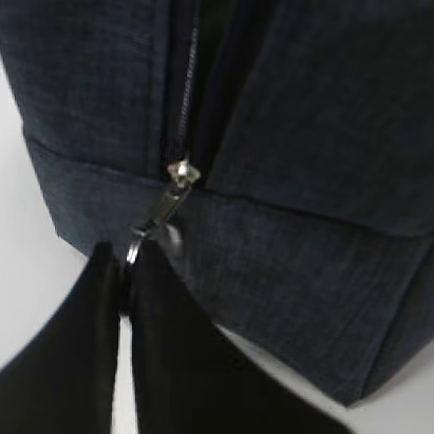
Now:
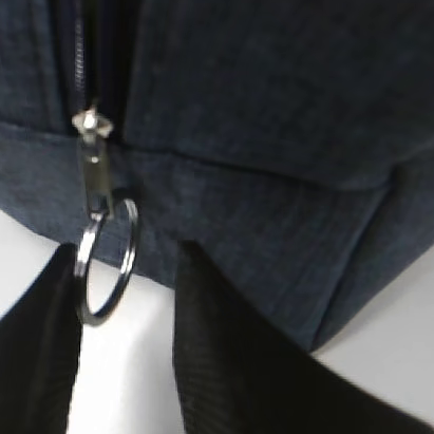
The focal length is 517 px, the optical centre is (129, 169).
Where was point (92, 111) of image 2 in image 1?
[185, 161]
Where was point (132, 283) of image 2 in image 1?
hidden
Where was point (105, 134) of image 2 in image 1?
[192, 181]
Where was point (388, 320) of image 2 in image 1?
out of view
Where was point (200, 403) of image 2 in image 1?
on the gripper
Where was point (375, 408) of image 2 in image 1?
on the gripper
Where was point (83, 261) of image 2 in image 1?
moved
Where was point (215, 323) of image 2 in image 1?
on the gripper
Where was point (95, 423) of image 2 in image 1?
out of view
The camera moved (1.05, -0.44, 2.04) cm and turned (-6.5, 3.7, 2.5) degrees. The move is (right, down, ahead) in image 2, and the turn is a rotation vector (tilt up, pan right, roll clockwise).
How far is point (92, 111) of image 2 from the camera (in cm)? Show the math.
Same point in image 1: (185, 161)
Lens distortion: small
Without the rotation = (185, 161) rotated by (6.5, -3.7, -2.5) degrees = (150, 100)
Parallax in x = 150 - 92 = 58 px
Pixels from centre = 150 - 129 = 21 px
Depth = (focal length · move right - pixels from centre · move ahead) / parallax = (517 · 1.05 - 21 · 2.04) / 58 = (542.85 - 42.84) / 58 = 500.01 / 58 = 8.6 cm
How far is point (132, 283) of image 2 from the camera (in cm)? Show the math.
Same point in image 1: hidden, so can't triangulate
Depth ≈ 17.6 cm
